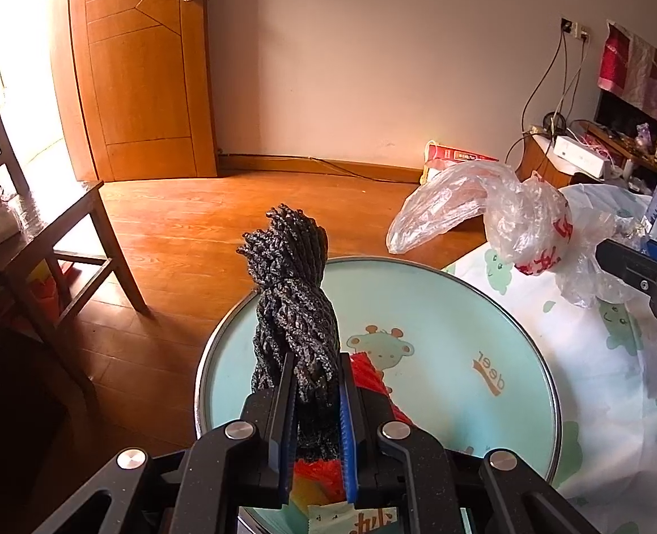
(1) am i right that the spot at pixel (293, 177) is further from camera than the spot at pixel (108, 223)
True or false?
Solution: true
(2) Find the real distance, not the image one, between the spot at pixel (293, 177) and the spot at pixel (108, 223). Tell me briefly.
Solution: Roughly 1071 mm.
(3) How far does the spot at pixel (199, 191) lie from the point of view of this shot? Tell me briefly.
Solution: Estimated at 1610 mm.
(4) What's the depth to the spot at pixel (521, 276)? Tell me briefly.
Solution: Maybe 319 mm.
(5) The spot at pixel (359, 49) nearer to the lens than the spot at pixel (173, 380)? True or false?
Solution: false
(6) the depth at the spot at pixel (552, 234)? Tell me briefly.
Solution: It's roughly 157 mm from the lens.
